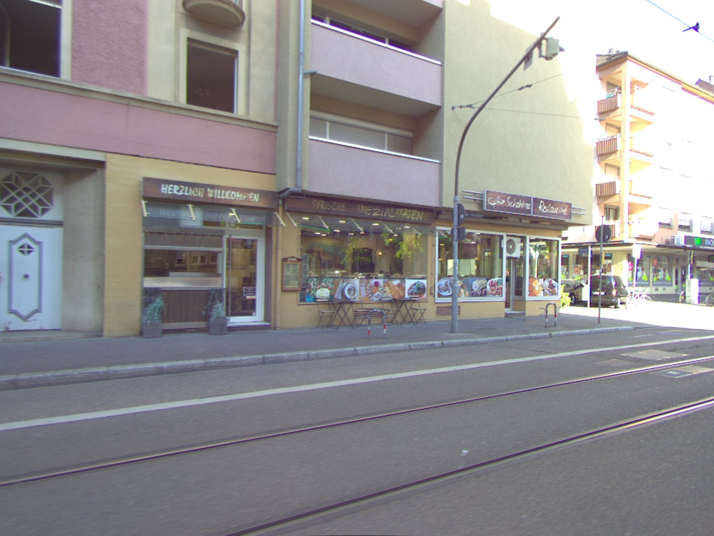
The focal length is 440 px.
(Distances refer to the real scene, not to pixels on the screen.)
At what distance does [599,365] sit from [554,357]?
81 centimetres

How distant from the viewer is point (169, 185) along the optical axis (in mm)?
9653

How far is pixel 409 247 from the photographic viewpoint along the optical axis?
14203 mm

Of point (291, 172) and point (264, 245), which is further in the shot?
point (264, 245)

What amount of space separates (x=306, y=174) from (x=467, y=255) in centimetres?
3900

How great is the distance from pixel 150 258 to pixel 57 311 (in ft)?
18.0

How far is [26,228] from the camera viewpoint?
9.25 meters

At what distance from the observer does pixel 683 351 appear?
28.4 ft

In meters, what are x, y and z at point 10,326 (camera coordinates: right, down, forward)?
(-7.16, 1.17, 9.12)

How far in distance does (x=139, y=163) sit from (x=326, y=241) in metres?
8.87

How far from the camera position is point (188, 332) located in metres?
9.83

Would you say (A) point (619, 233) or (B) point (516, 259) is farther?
(A) point (619, 233)

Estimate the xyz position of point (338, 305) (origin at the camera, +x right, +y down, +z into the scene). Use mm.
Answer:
(-488, 991, 12022)

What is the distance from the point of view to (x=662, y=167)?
32.3m

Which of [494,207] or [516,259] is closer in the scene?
[494,207]

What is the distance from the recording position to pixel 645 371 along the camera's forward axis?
685 cm

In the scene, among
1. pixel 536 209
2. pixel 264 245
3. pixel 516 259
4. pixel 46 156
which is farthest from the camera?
pixel 516 259

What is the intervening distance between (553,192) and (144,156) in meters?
13.0

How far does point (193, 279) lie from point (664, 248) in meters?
34.5

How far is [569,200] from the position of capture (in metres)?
15.9

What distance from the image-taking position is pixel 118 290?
30.7ft

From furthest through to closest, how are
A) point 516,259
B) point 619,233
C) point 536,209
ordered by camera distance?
point 619,233, point 516,259, point 536,209

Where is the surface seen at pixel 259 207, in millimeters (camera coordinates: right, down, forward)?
(-2411, -1450, 10896)
